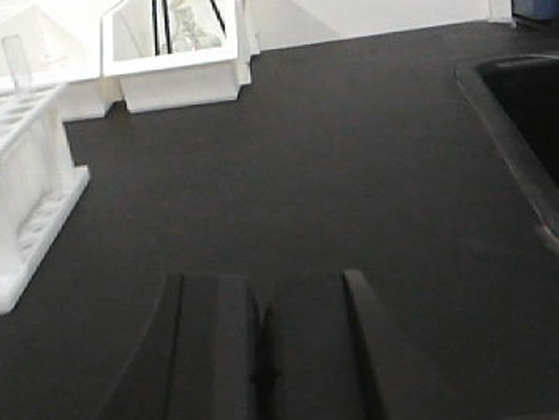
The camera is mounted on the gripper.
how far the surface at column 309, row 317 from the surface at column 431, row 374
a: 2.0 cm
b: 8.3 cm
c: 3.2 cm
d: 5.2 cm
a: 2.0 cm
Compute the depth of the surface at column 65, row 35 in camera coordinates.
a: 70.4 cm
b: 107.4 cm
b: 107.4 cm
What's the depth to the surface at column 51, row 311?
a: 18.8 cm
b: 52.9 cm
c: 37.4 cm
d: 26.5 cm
b: 52.9 cm
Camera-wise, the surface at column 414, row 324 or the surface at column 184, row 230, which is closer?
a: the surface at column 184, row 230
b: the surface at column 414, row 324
b: the surface at column 414, row 324
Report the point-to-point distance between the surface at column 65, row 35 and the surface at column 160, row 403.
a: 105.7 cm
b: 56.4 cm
a: 105.7 cm
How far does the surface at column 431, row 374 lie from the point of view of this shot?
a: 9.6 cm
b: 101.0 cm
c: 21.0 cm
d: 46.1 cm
a: 9.6 cm
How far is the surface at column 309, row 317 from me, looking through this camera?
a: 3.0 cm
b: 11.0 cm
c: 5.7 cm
b: 11.0 cm
